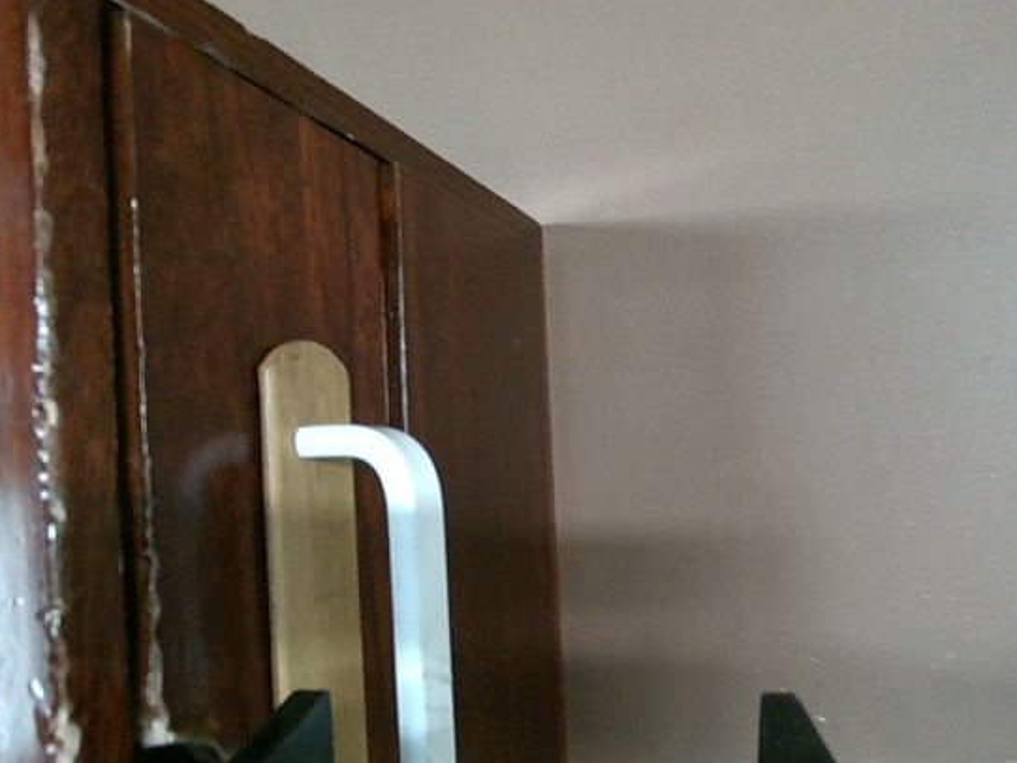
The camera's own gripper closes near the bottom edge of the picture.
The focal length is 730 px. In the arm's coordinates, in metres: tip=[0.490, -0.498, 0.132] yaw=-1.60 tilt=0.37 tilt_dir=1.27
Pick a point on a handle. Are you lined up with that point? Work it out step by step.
Handle: pixel (422, 615)
Going straight down, the gripper lands at: (687, 609)
Gap right in the picture ≈ -0.022 m
Gap up in the picture ≈ 0.027 m
Picture right, in the arm's axes = (cos(yaw), sin(yaw)) = (cos(-1.60), sin(-1.60)) = (-0.029, -1.000)
Picture up, in the arm's axes = (-sin(yaw), cos(yaw)) = (1.000, -0.029)
Move = gap right × picture right + gap up × picture up = -0.022 × (-0.029, -1.000) + 0.027 × (1.000, -0.029) = (0.028, 0.021) m
Goal = tip + move = (0.490, -0.498) + (0.028, 0.021) = (0.518, -0.477) m
Length of the move = √(0.028² + 0.021²) = 0.035 m
Lined up (within 0.02 m)? 0.035 ≥ 0.02, so no
